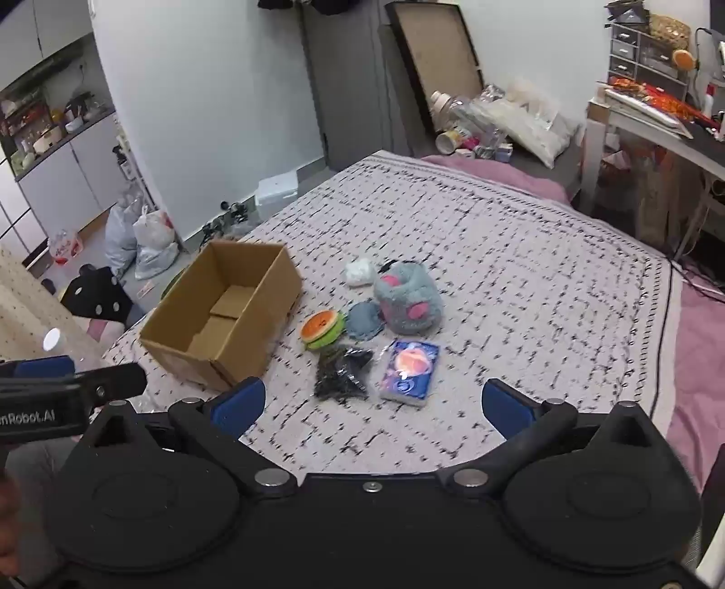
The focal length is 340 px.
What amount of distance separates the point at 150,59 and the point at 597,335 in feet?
5.47

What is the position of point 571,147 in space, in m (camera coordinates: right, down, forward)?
(0.604, -0.459, 0.824)

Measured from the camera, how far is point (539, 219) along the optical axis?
0.55 m

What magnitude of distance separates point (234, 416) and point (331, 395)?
28.1 cm

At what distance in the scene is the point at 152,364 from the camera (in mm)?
443

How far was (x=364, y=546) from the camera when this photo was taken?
0.04m

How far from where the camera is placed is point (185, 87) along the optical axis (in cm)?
106.2

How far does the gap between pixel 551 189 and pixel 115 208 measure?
178.4 cm

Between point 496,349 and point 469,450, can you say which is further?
point 496,349

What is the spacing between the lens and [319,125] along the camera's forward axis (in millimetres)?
1638

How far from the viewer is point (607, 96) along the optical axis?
0.45m

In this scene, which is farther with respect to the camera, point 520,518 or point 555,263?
point 555,263

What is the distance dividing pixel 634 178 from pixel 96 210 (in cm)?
293.5

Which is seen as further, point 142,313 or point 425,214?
point 142,313

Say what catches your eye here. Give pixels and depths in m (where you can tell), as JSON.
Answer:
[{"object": "cluttered desk", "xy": [656, 122]}, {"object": "burger plush", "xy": [323, 329], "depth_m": 0.415}, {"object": "patterned bedspread", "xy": [520, 253], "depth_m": 0.494}, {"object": "grey-and-pink fluffy slipper", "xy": [408, 301], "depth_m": 0.383}, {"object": "white cap", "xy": [52, 340]}, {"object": "black crinkled bag", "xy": [342, 373], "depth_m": 0.362}]

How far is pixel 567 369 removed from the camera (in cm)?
35.3

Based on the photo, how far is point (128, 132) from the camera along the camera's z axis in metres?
1.04

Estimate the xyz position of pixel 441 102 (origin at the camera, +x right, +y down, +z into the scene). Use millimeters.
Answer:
(179, -511, 762)
